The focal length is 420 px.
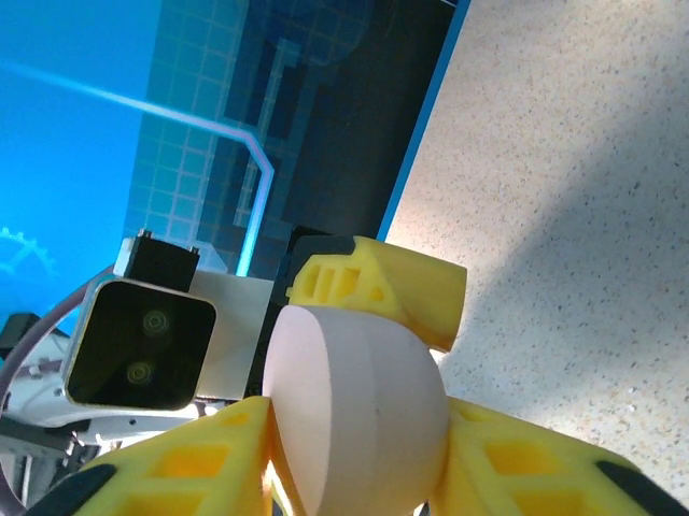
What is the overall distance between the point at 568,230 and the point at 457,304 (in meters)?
0.29

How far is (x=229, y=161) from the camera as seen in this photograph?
2.176 ft

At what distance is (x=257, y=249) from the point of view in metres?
0.72

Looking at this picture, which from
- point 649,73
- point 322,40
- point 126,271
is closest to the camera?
point 126,271

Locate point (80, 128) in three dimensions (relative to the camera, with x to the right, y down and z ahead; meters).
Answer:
(-0.382, -0.193, 0.599)

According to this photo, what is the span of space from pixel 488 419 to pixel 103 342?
0.385 feet

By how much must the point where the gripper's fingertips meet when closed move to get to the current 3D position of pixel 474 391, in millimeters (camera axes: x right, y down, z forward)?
(123, 91, 315)

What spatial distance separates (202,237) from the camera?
69.3cm

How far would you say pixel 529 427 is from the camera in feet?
0.24

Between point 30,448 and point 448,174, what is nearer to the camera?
point 30,448

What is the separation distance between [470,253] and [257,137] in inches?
15.22

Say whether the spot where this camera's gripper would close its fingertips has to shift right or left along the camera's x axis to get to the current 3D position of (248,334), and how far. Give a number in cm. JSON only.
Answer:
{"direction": "left", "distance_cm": 4.1}

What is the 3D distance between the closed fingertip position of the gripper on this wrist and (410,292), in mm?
32

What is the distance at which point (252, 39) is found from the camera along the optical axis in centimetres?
61.2

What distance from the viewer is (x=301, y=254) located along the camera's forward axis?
148 mm

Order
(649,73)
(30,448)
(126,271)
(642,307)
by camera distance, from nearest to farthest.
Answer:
1. (126,271)
2. (642,307)
3. (649,73)
4. (30,448)

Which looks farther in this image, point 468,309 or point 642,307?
point 468,309

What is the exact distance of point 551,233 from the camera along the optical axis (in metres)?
0.36

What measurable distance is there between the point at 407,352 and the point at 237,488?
3.6 centimetres

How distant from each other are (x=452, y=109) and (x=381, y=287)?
1.776 feet

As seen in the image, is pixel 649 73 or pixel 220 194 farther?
pixel 220 194

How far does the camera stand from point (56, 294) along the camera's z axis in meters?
0.67

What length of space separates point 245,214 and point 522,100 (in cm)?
44.5

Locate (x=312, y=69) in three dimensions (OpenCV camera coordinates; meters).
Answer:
(-0.051, -0.297, 0.645)

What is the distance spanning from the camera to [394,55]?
0.67m

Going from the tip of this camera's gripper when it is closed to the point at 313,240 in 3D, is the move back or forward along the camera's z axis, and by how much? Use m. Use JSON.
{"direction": "forward", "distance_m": 0.050}

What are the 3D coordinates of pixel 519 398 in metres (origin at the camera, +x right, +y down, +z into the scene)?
(0.146, 0.115, 0.354)
